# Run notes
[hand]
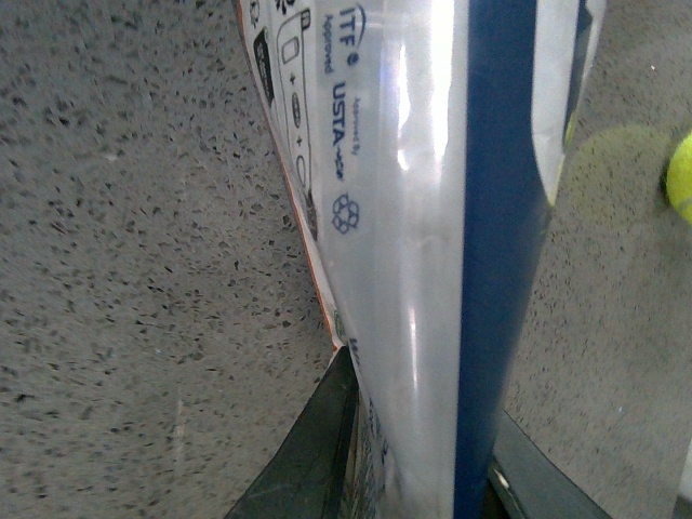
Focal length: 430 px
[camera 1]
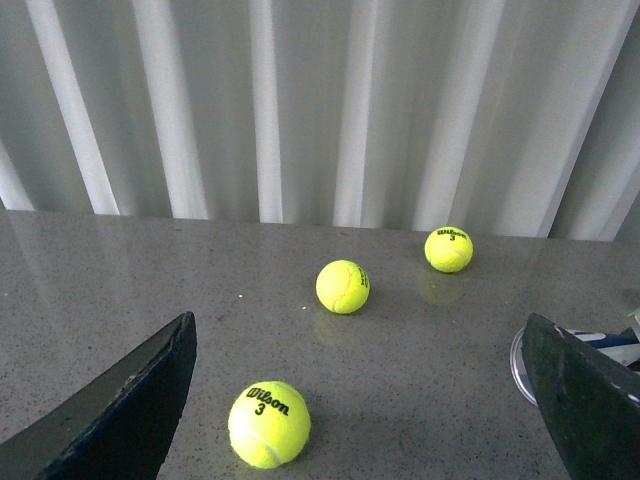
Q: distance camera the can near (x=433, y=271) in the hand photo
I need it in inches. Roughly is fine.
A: 2 in
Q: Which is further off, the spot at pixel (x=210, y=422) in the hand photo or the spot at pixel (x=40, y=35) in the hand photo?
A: the spot at pixel (x=210, y=422) in the hand photo
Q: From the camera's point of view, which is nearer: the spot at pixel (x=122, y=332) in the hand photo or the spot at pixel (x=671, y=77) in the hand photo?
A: the spot at pixel (x=122, y=332) in the hand photo
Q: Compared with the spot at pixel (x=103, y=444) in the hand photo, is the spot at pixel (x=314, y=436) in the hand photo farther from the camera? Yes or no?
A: no
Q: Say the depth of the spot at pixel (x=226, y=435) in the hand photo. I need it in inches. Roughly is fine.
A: 6 in
